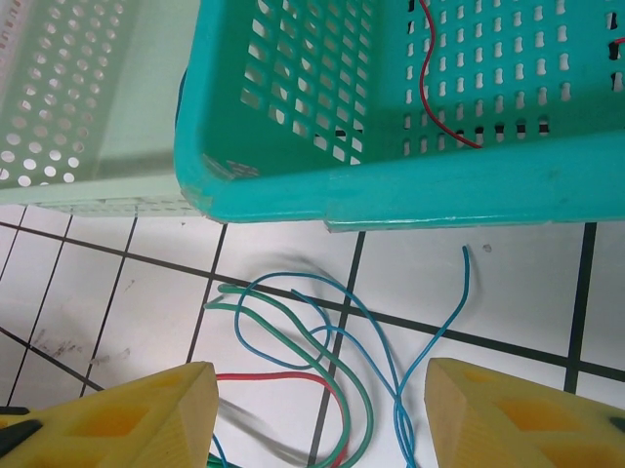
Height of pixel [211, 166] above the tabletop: 4 inches.
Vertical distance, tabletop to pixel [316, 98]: 2 inches.
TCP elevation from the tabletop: 4 inches.
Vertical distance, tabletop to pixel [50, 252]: 0 inches.
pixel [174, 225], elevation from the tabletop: 0 inches.
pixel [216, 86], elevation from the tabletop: 4 inches.
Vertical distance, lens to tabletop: 7 inches.
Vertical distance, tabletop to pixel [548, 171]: 4 inches.
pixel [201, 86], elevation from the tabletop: 4 inches.
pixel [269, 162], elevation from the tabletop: 3 inches.
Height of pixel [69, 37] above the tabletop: 2 inches.
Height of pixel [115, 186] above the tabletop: 3 inches.
